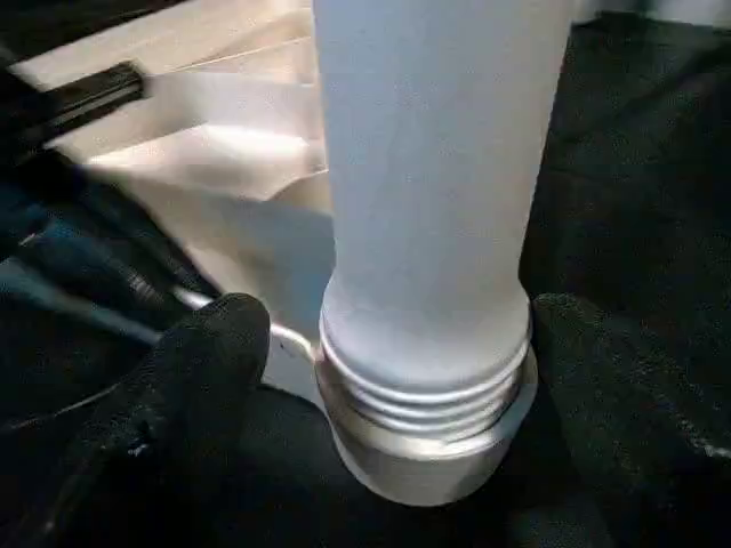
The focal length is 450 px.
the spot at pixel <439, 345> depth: 7.9 centimeters.
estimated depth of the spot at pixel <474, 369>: 8.1 centimeters.
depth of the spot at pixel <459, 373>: 8.1 centimeters.
